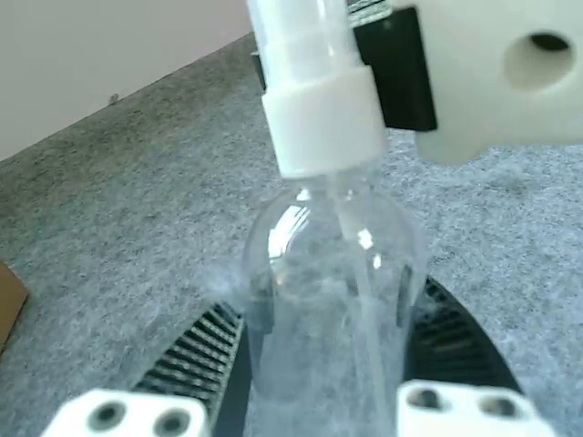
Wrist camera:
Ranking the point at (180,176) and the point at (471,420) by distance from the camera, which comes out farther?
point at (180,176)
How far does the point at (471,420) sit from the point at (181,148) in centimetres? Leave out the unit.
34.2
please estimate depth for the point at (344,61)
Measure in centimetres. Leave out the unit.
7.4
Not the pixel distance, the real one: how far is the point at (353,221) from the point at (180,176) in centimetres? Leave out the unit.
28.1
